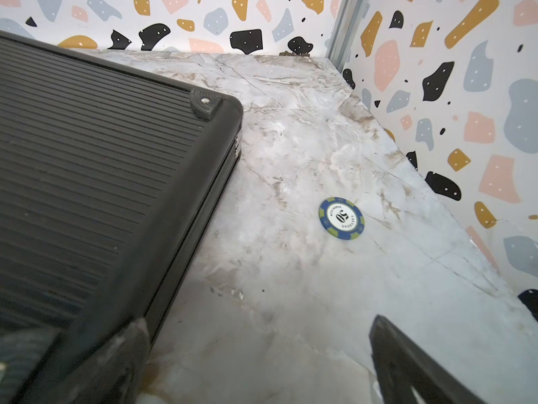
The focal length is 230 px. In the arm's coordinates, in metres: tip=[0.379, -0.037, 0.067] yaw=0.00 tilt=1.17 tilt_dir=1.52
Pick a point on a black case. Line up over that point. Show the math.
Black case: pixel (89, 152)
Going straight down, the gripper lands at: (251, 352)
Offset right in the image ≈ -0.099 m
Offset up in the image ≈ 0.077 m
Image right, in the arm's axes = (cos(yaw), sin(yaw)) = (cos(0.00), sin(0.00)) = (1.000, 0.000)
Image up, in the arm's axes = (-sin(yaw), cos(yaw)) = (0.000, 1.000)
Move = offset right * image right + offset up * image up = -0.099 * (1.000, 0.000) + 0.077 * (0.000, 1.000) = (-0.099, 0.077) m
Goal = tip + move = (0.379, -0.037) + (-0.099, 0.077) = (0.280, 0.040) m
Length of the move = sqrt((-0.099)^2 + 0.077^2) = 0.125 m
Lined up before the move (within 0.02 m)? 0.125 >= 0.02, so no
